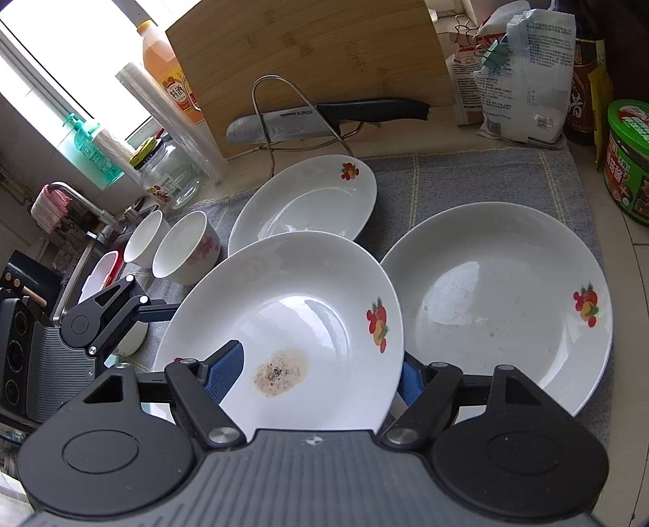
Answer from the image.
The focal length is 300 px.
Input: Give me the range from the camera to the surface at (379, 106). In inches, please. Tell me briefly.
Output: Around 11.0 in.
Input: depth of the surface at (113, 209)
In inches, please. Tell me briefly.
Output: Somewhere near 35.8 in.
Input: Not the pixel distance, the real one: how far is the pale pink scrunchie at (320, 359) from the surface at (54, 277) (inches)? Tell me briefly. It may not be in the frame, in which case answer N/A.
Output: N/A
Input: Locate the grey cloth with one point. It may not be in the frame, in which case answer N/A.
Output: (479, 178)
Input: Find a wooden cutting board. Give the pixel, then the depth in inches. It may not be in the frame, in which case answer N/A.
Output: (316, 53), 11.0 in
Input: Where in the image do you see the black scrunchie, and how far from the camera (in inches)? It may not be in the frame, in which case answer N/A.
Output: N/A
